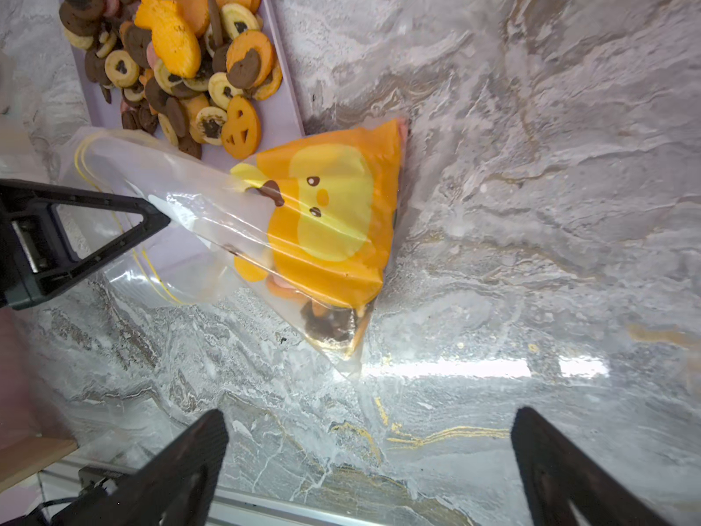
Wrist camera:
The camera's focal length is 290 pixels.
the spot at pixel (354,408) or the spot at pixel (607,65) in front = The spot at pixel (607,65).
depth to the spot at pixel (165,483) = 7.4 cm.
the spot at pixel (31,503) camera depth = 62.4 cm.
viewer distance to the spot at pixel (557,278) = 17.7 cm.
